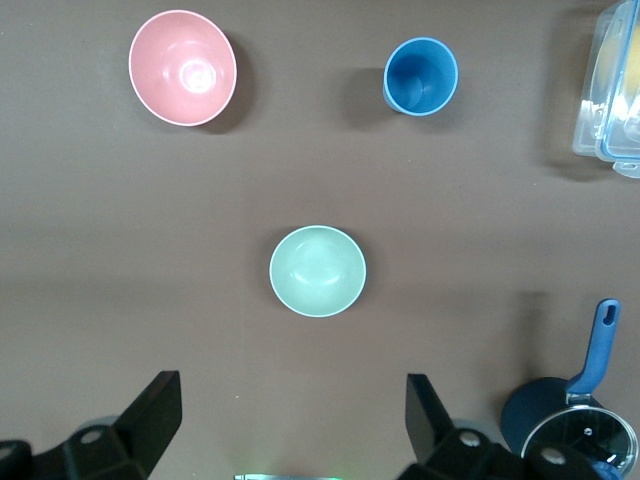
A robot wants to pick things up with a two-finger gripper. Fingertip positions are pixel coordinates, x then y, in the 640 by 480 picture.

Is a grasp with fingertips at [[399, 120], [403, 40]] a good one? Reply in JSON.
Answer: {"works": true}

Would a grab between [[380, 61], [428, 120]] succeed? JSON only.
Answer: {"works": true}

